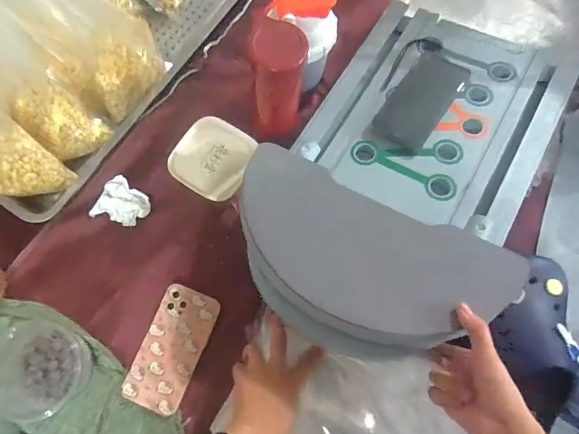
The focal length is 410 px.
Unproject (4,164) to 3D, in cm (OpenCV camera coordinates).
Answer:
(-36.6, -6.7, 50.7)

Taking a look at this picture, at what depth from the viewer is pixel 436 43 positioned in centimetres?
62.5

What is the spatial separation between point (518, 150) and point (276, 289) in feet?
1.185

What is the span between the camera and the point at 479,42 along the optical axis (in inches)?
24.31

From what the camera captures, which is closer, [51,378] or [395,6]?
[51,378]

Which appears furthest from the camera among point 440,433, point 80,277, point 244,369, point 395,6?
point 395,6

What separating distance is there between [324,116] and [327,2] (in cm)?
14.9

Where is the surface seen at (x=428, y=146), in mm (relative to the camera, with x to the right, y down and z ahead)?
(184, -95, 557)

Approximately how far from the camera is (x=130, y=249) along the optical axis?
595 mm

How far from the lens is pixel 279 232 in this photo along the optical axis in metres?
0.509

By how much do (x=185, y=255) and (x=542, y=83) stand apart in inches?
21.86

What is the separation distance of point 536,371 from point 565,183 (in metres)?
0.303

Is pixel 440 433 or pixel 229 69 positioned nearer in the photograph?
pixel 440 433

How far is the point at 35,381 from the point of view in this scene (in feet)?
1.663

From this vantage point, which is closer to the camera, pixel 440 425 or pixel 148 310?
pixel 440 425

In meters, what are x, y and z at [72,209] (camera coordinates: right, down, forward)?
(-0.321, -0.011, 0.588)

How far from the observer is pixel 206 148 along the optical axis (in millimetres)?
578

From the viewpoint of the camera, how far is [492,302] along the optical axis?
448mm

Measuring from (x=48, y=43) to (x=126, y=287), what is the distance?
14.22 inches

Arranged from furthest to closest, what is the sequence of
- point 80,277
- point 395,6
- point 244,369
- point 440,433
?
1. point 395,6
2. point 80,277
3. point 244,369
4. point 440,433

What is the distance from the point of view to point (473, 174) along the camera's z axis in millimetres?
540

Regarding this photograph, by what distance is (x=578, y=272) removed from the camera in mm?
618

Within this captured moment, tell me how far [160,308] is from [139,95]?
31.2cm
